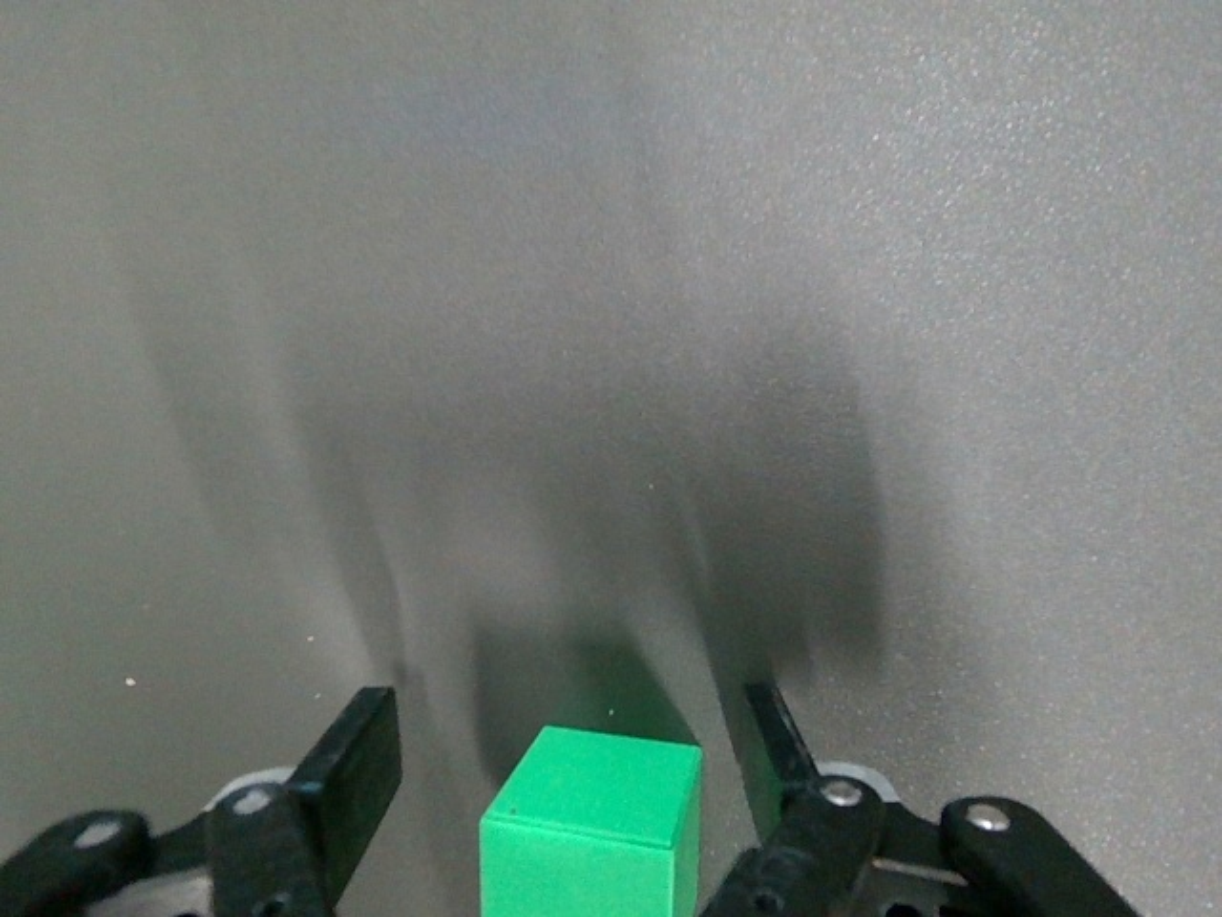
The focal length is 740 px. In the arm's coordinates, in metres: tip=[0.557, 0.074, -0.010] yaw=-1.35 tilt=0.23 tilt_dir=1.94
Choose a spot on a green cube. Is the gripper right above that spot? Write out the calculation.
Green cube: at (589, 831)
Spot straight below the gripper: (570, 746)
Offset right in the image ≈ 0.015 m
Offset up in the image ≈ 0.006 m (measured parallel to the ground, though from here the point appears below the landing spot)
Image right, in the arm's axes = (cos(yaw), sin(yaw)) = (cos(-1.35), sin(-1.35)) = (0.219, -0.976)
Image up, in the arm's axes = (-sin(yaw), cos(yaw)) = (0.976, 0.219)
Move = offset right * image right + offset up * image up = 0.015 * (0.219, -0.976) + 0.006 * (0.976, 0.219) = (0.009, -0.013) m
Target = tip + move = (0.557, 0.074) + (0.009, -0.013) = (0.566, 0.061) m
Length of the move = sqrt(0.009^2 + (-0.013)^2) = 0.016 m
Lined up (within 0.02 m)? 0.016 < 0.02, so yes
